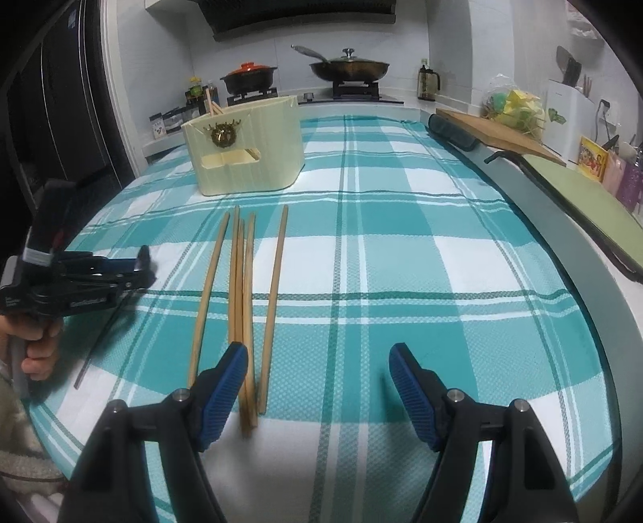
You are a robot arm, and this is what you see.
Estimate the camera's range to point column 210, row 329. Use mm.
177 mm
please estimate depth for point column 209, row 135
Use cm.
27.1 cm
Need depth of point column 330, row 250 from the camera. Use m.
0.228 m
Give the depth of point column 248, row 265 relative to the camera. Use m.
0.218 m
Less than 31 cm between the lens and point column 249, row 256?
yes
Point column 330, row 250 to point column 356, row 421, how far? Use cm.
15.1 cm
